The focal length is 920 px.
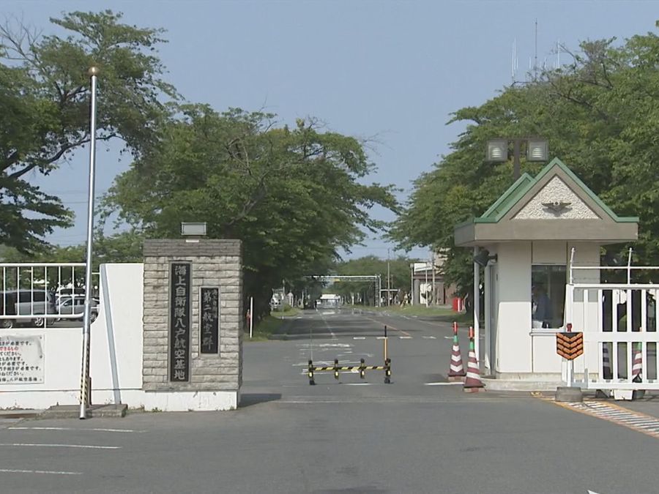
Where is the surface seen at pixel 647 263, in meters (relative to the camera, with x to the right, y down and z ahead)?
(12.57, 0.67, 36.04)

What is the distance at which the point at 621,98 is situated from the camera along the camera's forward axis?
33.0m

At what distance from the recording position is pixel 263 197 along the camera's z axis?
40.9m

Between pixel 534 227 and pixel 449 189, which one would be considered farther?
pixel 449 189

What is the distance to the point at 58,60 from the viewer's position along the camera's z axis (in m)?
34.9

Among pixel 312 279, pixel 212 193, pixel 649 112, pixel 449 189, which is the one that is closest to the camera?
pixel 649 112

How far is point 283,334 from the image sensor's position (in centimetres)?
4717

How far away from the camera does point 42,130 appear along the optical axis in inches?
1356

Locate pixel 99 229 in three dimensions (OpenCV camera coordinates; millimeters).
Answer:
(-13510, -1032, 54885)

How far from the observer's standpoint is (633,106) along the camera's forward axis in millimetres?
32086

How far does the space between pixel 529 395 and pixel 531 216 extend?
3373mm

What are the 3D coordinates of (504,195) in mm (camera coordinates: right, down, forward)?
(3589, -1049, 18790)

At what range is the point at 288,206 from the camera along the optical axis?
1619 inches

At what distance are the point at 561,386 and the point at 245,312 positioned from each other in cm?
2972

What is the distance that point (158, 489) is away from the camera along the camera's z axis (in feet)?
28.8

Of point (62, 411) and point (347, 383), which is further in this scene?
point (347, 383)

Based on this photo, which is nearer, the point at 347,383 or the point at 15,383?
the point at 15,383

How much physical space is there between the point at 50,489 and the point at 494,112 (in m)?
45.4

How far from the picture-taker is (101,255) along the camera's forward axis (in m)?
53.8

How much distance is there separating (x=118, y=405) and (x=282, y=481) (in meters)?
6.22

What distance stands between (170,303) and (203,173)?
2746cm

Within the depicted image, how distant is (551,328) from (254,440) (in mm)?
8144

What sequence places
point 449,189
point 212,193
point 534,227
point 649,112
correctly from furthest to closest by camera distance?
point 449,189 > point 212,193 > point 649,112 > point 534,227
